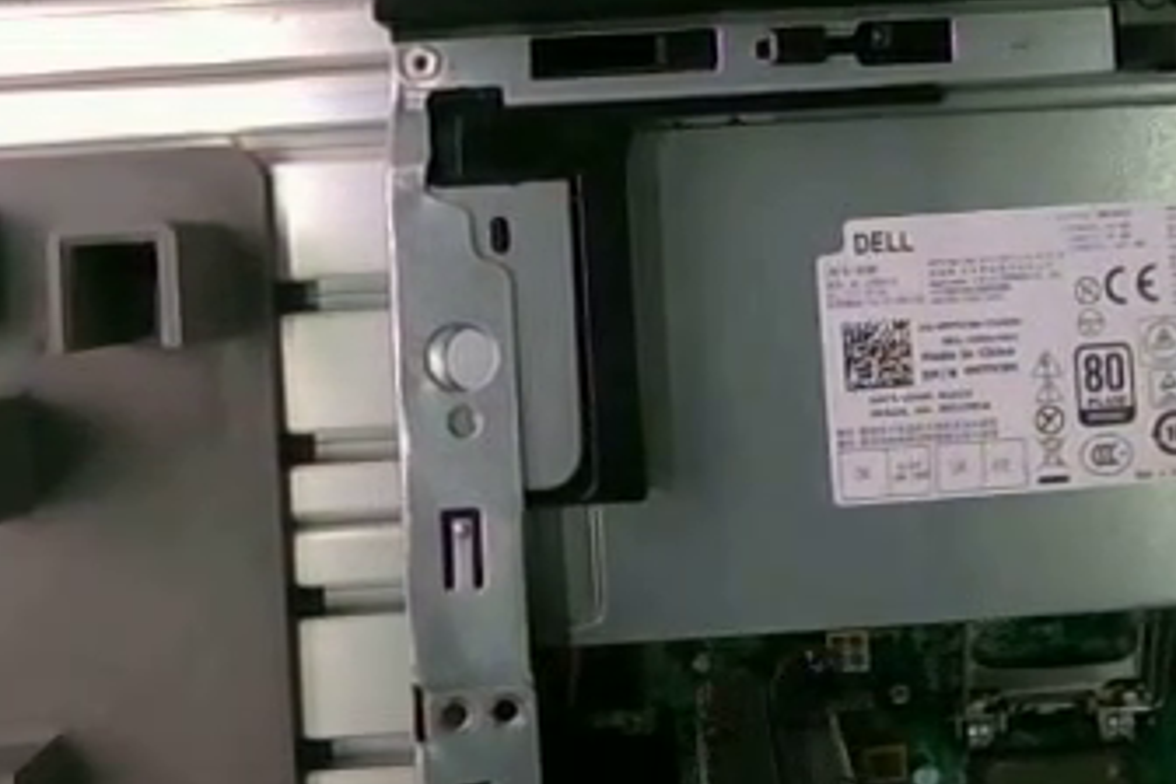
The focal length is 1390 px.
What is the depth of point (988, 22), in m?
0.200
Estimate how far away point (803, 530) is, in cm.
20.7
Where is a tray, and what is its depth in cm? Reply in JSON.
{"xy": [197, 631], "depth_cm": 35.6}
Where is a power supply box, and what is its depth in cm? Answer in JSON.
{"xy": [1034, 348], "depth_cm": 20.8}
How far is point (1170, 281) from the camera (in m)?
0.209
